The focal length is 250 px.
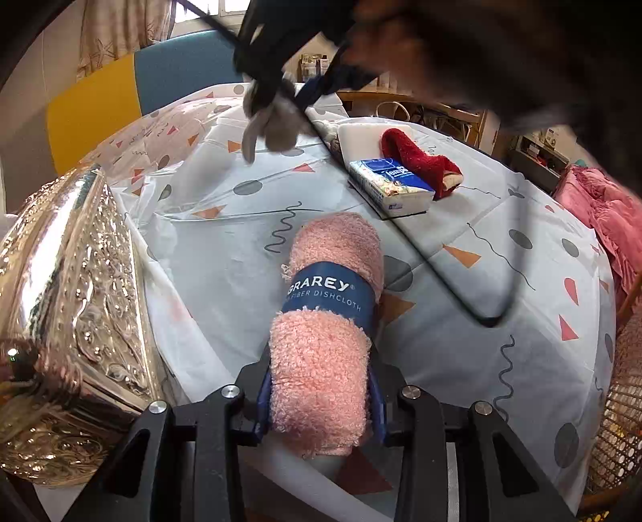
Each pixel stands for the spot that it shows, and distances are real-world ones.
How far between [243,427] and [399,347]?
0.094m

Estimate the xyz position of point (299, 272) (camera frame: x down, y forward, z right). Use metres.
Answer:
(-0.003, 0.119, -0.009)

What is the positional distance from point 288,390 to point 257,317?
0.070 m

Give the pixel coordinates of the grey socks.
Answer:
(272, 124)

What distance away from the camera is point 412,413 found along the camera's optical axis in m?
0.066

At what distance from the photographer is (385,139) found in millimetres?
240

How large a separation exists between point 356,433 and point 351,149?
263mm

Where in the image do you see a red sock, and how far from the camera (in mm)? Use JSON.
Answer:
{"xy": [417, 160], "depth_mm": 218}

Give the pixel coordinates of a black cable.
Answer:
(441,273)

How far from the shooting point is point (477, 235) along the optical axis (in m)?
0.194

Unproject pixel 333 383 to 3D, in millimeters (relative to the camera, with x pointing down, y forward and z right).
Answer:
(36, 80, 5)

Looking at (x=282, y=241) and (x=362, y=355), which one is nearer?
(x=362, y=355)

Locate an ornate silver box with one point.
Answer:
(68, 306)

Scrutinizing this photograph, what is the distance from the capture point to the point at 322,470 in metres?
0.087

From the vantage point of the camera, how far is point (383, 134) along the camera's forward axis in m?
0.238

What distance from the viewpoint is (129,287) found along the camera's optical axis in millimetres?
103

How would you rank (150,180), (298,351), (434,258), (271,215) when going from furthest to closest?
1. (150,180)
2. (271,215)
3. (434,258)
4. (298,351)

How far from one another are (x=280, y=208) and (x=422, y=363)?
0.568 feet

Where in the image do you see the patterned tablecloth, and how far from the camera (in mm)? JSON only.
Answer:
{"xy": [500, 224], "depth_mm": 208}

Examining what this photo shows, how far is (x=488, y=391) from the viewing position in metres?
0.104

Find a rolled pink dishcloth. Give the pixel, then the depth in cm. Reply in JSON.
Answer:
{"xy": [334, 257], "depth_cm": 11.6}

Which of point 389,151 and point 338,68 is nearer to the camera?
point 338,68

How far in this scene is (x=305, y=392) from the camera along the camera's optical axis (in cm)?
7.7
